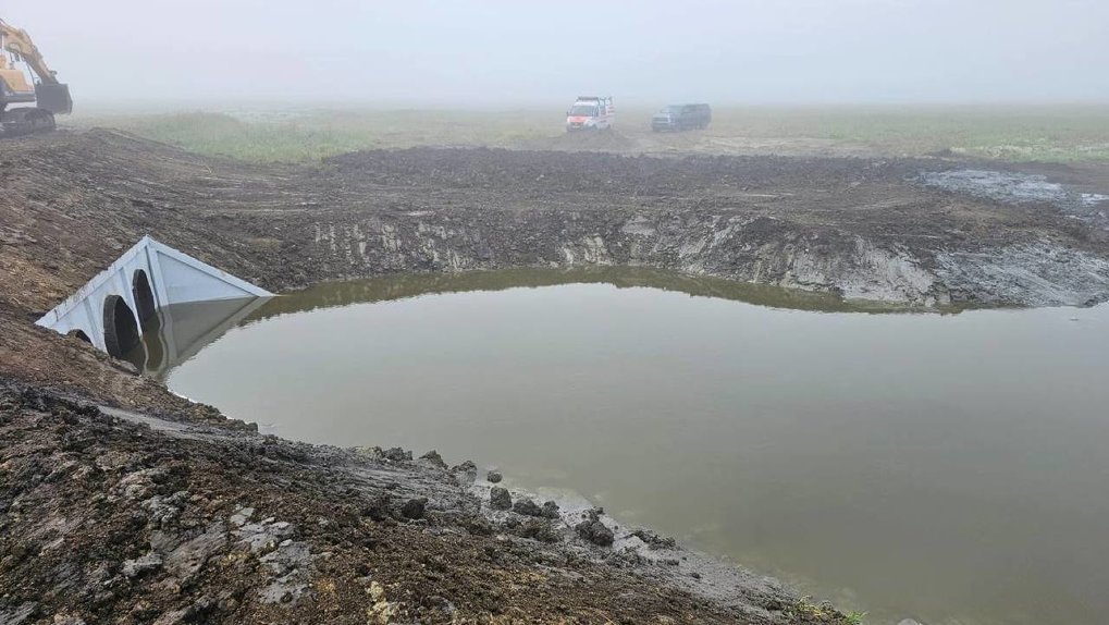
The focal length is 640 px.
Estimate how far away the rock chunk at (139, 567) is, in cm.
417.6
